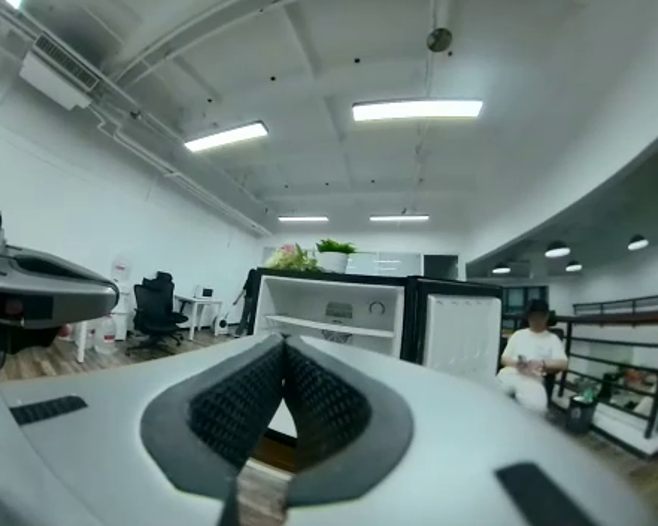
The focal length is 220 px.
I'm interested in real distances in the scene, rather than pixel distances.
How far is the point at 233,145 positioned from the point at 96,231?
2809mm

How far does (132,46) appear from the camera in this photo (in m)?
1.129

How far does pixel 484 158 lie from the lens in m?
3.507

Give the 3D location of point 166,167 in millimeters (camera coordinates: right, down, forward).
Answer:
(-2595, -1496, 2797)

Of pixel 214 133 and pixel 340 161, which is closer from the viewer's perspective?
pixel 214 133

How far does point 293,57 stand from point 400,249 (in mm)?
4720

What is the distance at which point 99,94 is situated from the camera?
135.6 cm

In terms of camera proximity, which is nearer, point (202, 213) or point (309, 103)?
point (309, 103)

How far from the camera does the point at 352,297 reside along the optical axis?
759mm

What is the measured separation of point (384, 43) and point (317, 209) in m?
4.441

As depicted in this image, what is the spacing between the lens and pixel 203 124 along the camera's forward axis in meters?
2.908

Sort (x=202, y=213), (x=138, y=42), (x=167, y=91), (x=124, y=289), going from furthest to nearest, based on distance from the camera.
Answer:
(x=202, y=213) > (x=124, y=289) > (x=167, y=91) > (x=138, y=42)

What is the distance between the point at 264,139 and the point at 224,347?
4158 mm

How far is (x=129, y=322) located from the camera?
8.533 ft

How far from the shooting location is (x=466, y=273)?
5295mm

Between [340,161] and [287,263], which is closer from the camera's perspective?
[287,263]

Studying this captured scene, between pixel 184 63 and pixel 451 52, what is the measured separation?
3.172 meters

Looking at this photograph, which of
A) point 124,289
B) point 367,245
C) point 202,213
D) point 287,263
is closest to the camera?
point 287,263

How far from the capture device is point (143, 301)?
2.498m

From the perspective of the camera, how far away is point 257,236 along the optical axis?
6.029 m

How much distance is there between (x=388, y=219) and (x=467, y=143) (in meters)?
2.393

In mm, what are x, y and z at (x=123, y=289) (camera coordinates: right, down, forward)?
(-2955, 522, 2482)

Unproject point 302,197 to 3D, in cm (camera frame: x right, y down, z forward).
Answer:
(-69.9, -177.4, 588.3)
